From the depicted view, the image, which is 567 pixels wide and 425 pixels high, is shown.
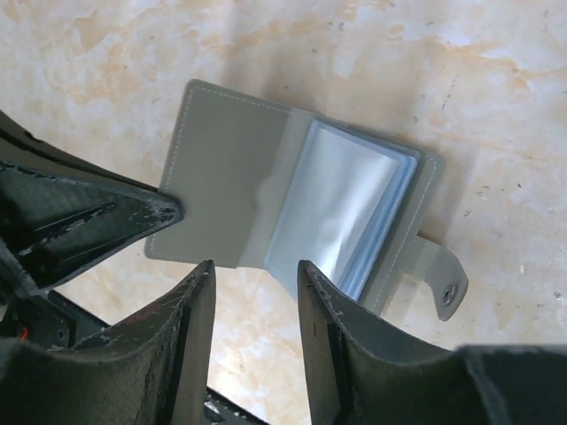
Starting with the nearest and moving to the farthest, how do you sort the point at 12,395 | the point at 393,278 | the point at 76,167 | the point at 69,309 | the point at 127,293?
the point at 12,395, the point at 76,167, the point at 393,278, the point at 127,293, the point at 69,309

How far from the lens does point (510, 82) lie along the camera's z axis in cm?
18.4

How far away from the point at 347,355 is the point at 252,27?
0.735 ft

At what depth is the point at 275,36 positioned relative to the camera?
23.3 cm

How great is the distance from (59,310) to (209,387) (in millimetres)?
181

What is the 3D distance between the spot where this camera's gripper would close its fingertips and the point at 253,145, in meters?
0.08

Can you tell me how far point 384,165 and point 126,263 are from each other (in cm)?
23.1

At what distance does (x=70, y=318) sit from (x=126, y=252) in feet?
0.36

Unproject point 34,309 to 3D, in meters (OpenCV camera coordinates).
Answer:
(-0.247, 0.096, 0.366)

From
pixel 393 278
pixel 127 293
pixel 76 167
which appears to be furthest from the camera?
pixel 127 293

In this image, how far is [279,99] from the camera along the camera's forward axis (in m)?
0.24

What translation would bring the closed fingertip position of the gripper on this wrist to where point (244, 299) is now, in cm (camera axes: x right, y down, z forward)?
(-1.7, 3.9, 11.8)

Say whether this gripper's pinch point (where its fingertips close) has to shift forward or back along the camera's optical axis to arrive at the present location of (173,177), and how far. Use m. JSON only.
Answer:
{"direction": "forward", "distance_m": 0.051}

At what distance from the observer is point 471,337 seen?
20.5 centimetres

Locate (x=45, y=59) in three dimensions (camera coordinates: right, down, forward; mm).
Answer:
(-212, -136, 330)

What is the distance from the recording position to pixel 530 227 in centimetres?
18.8

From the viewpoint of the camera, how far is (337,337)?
0.257 feet

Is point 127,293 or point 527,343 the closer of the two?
point 527,343

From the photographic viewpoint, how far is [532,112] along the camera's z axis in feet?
0.60

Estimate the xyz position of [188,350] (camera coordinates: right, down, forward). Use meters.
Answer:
(-0.022, 0.031, 0.086)

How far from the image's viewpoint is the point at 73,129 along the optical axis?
32.5 cm

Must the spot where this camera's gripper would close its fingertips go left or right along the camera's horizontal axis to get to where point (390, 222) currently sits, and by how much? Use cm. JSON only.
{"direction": "right", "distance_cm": 6.3}

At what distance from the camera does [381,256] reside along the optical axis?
0.657ft

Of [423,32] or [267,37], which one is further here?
[267,37]

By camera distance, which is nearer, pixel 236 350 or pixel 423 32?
pixel 423 32

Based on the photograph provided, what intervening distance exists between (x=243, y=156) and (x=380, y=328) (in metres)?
0.14

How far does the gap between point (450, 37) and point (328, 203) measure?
10.2 cm
